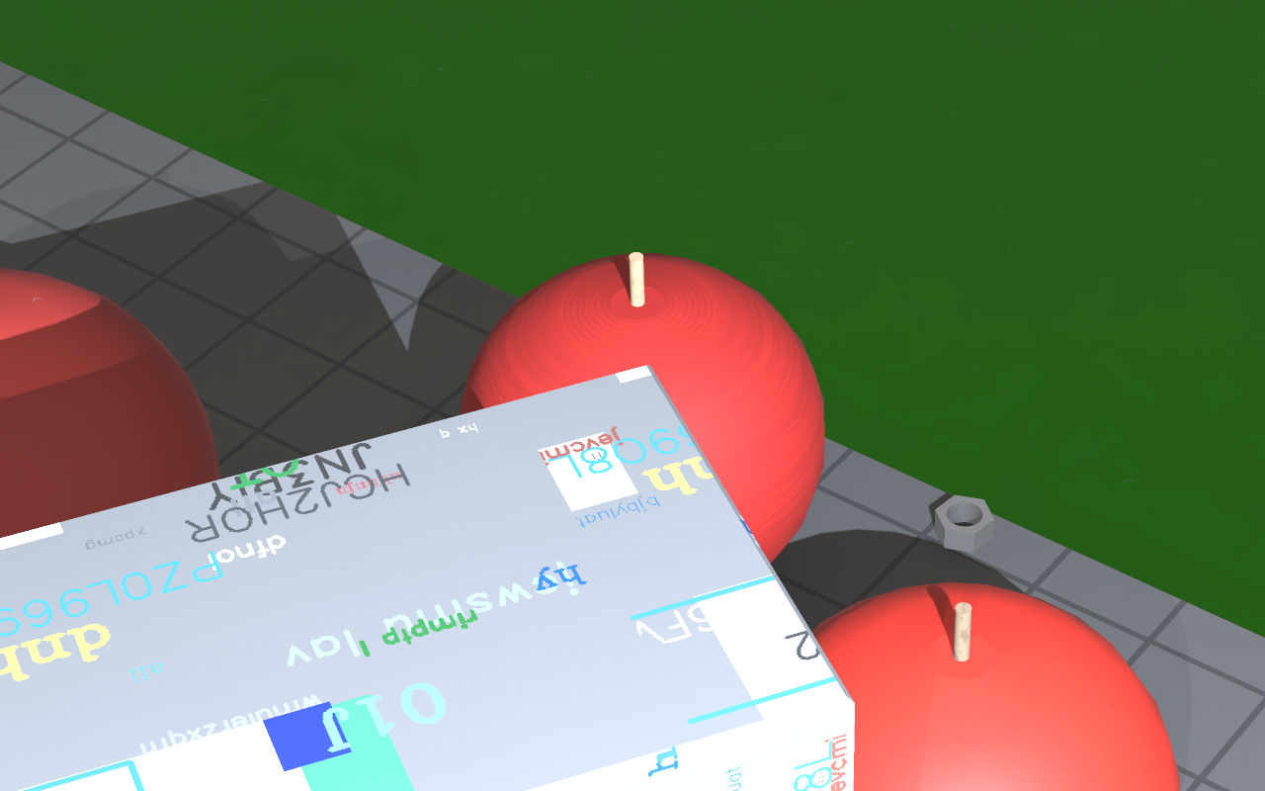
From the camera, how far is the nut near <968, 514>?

~0.66 m

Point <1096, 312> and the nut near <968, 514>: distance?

~1.50 m

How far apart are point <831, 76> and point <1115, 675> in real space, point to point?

~1.81 m

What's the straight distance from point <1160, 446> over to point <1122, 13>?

~0.44 m

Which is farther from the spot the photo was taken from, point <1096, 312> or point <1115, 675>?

point <1096, 312>

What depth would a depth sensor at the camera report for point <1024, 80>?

~2.33 m

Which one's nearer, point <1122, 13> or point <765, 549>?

point <765, 549>

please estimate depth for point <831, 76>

~2.34 m

